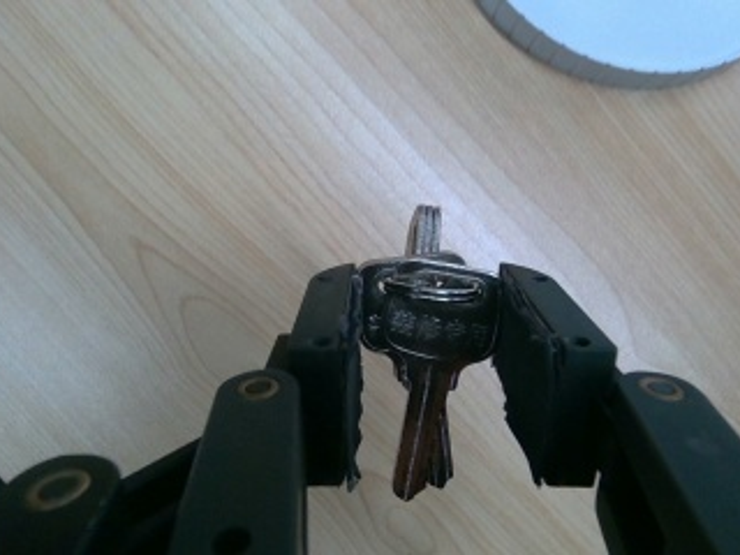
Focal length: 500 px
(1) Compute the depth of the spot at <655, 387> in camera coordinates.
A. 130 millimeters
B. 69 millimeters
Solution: B. 69 millimeters
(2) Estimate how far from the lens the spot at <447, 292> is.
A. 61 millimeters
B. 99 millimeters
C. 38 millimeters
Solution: B. 99 millimeters
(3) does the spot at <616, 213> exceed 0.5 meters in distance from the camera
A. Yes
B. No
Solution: B. No
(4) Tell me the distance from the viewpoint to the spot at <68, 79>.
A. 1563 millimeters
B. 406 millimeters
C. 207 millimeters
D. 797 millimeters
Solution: C. 207 millimeters
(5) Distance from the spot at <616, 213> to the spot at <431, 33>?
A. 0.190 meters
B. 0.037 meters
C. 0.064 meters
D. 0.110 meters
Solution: D. 0.110 meters
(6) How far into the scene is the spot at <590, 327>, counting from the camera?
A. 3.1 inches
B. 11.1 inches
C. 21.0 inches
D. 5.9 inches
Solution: A. 3.1 inches
